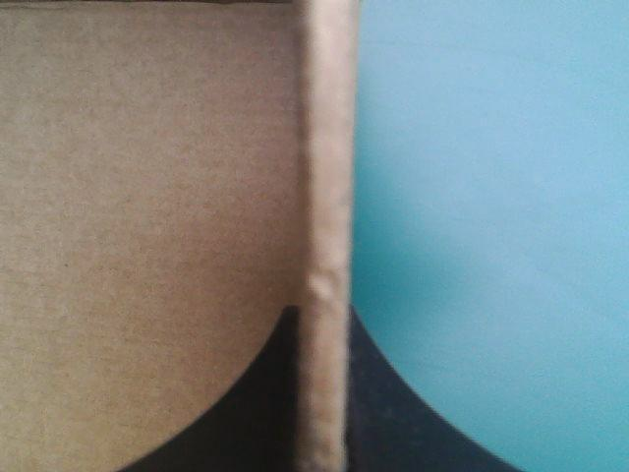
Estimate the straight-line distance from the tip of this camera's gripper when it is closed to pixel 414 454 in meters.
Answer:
0.061

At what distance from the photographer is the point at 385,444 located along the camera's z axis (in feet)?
0.214

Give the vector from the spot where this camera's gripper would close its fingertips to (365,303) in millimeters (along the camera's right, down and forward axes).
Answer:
(19, 4, 71)

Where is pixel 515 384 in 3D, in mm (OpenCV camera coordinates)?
(78, 66, 189)

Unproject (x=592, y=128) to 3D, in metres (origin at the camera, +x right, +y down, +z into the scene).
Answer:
(0.102, -0.031, 0.180)

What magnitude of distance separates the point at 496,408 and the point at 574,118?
4.49 inches

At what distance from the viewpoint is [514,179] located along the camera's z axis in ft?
0.603

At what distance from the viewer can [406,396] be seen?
0.264 feet

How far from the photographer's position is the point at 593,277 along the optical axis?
0.183 meters

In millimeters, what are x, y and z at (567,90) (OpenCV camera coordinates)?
(93, -45, 180)

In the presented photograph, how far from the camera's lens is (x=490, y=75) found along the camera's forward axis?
0.182 meters

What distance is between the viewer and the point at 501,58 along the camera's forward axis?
18.2cm

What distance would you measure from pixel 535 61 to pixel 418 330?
110 millimetres

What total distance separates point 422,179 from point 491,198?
0.088ft

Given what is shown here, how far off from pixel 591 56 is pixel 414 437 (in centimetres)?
16.6

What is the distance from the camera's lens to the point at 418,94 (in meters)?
0.186

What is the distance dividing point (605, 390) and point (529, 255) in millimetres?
59

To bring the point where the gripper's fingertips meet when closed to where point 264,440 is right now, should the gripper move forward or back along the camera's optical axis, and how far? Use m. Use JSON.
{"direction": "back", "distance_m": 0.056}

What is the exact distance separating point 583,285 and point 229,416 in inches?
6.26

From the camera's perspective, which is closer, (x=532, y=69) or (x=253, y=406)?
(x=253, y=406)

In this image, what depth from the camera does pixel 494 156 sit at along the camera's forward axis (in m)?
0.184

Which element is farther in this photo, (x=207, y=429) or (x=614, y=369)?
(x=614, y=369)

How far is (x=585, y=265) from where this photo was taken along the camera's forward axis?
0.183m

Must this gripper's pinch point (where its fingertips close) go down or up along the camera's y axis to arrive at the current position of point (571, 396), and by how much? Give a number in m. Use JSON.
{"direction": "down", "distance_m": 0.038}

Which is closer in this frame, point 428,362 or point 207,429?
point 207,429
